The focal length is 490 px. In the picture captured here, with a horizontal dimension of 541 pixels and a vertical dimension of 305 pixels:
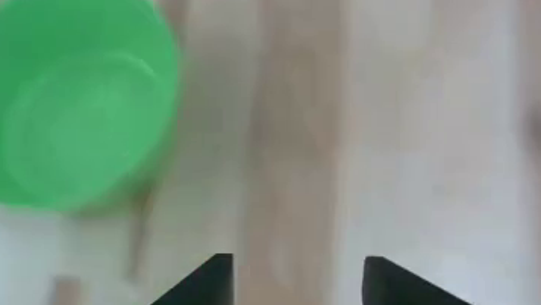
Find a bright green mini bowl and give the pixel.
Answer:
(55, 88)

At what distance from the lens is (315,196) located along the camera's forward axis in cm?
23.6

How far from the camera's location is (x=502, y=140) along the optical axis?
23.9cm

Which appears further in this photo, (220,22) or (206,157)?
(220,22)

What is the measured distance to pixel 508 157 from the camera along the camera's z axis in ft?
0.774

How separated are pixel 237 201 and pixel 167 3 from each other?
0.415 ft

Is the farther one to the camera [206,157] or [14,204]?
[206,157]

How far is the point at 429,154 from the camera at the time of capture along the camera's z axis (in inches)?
9.44

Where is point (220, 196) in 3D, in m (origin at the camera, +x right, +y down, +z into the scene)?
(-0.024, 0.022, 0.240)

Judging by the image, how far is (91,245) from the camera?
0.235 metres

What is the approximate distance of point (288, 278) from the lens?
222mm

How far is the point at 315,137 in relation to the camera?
0.248 meters

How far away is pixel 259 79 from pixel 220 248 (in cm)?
9.1

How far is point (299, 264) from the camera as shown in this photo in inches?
8.82

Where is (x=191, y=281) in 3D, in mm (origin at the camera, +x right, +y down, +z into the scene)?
(-14, 23, 88)

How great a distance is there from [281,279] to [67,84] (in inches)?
6.19

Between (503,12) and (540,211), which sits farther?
(503,12)

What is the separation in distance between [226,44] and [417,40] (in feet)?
0.333
